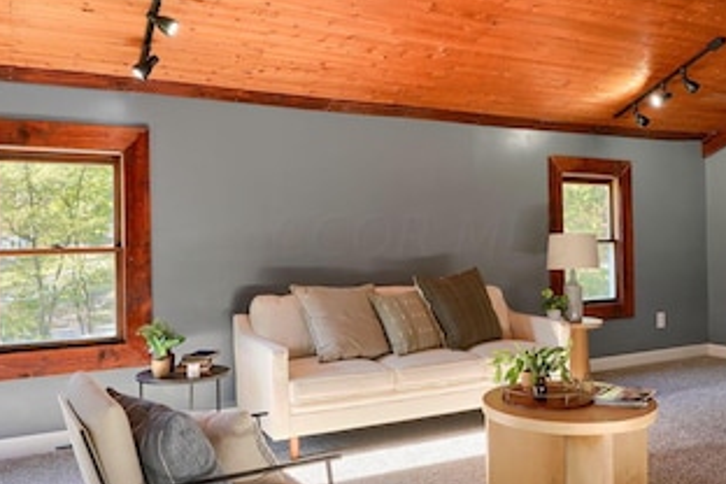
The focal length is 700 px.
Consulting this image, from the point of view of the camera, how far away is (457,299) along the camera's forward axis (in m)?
4.70

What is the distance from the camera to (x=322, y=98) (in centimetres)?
493

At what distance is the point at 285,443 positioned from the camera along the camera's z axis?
14.1 feet

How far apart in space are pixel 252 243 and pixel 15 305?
1.43 meters

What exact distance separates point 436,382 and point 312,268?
1.29 meters

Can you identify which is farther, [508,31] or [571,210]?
[571,210]

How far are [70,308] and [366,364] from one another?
1838 mm

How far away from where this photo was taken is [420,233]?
17.4ft

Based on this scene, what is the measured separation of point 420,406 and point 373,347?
0.49 metres

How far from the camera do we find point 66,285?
4405mm

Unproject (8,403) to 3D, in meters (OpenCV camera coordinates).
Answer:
(-2.00, 0.92, 4.17)

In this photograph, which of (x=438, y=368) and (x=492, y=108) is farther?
(x=492, y=108)

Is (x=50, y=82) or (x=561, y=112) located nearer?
(x=50, y=82)

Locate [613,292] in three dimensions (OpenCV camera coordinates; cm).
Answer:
(230, 46, 618)

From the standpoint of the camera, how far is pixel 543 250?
5.79 metres

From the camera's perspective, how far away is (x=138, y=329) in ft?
14.4

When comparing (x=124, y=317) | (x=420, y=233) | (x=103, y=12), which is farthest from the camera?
(x=420, y=233)

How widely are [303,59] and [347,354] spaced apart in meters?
1.87

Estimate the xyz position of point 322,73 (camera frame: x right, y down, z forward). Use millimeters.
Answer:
(-248, -1110, 4604)

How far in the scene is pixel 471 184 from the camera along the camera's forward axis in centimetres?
552

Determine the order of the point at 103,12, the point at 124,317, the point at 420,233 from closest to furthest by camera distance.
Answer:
the point at 103,12 < the point at 124,317 < the point at 420,233

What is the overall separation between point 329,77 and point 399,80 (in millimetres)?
493

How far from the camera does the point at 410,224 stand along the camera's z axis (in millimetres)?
5271
